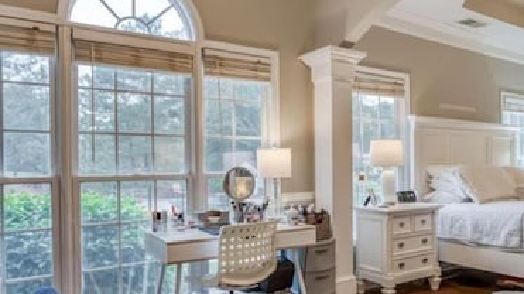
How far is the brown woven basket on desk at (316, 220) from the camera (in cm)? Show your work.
Edges: (308, 204), (330, 238)
Actual size ≈ 31.8 cm
Size in the image = sqrt((330 - 308)^2 + (238 - 204)^2) = 40 px
Focal length ≈ 430 px
Distance = focal length * actual size / size in the image = 430 * 31.8 / 40 = 341.9 cm
